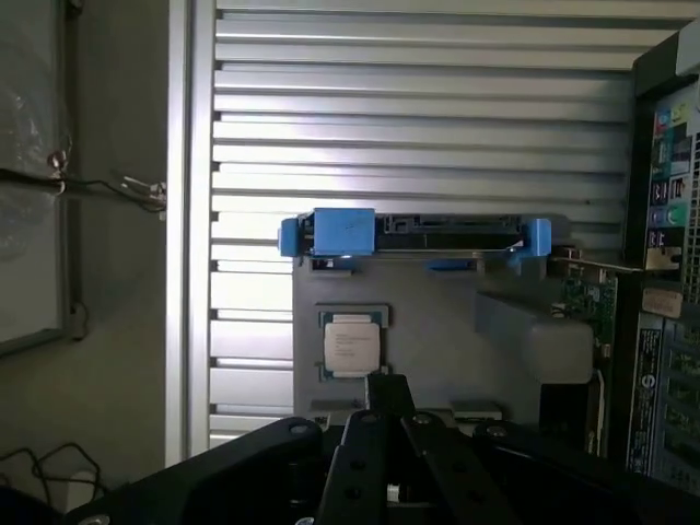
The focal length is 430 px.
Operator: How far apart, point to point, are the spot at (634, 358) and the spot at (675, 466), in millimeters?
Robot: 77 mm.
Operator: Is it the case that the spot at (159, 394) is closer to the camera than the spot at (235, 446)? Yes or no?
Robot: No.
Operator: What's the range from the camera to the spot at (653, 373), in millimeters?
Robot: 322 mm.
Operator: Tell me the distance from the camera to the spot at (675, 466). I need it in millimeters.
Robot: 304 mm.
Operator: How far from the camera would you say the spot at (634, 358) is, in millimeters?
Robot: 324 mm.
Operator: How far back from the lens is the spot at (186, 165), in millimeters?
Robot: 346 mm.
